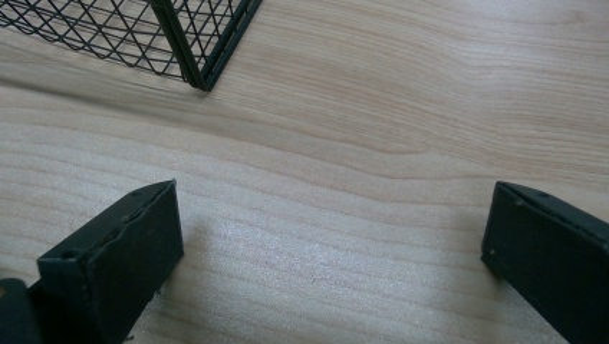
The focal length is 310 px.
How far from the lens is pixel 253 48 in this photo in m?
0.14

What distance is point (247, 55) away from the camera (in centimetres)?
13.3

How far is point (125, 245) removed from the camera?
61 mm

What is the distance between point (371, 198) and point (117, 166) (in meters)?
0.09

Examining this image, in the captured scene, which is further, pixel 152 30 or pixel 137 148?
pixel 152 30

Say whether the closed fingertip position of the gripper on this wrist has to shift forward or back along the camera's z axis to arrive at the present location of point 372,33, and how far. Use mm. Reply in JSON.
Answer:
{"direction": "forward", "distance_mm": 26}

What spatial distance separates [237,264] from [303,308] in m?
0.02

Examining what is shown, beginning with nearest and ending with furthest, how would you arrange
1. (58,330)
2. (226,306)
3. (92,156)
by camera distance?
1. (58,330)
2. (226,306)
3. (92,156)

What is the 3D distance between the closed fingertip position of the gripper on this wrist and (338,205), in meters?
0.01

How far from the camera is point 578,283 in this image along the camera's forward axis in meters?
0.06

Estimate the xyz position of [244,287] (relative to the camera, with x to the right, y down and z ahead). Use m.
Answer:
(-0.017, 0.034, 0.092)

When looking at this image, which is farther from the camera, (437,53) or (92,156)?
(437,53)

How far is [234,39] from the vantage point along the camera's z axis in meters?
0.13

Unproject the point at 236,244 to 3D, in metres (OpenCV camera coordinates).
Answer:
(-0.021, 0.023, 0.097)

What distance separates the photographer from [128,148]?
113 mm

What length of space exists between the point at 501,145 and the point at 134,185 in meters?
0.13

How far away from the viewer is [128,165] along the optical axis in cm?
11.0

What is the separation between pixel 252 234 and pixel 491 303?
0.07 meters

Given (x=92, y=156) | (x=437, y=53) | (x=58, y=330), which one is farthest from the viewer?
(x=437, y=53)

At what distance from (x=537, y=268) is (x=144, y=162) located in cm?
11.9

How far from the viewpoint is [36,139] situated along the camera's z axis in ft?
0.38

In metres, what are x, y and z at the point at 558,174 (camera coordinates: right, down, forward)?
(0.088, 0.001, 0.107)

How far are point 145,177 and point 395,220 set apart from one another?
86 mm

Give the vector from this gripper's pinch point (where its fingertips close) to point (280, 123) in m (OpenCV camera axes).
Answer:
(-0.018, -0.024, 0.005)

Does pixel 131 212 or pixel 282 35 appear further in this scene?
pixel 282 35

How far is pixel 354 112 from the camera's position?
0.12 meters

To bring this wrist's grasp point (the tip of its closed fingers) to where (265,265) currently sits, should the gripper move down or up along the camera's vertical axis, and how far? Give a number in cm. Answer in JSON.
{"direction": "down", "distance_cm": 2.2}
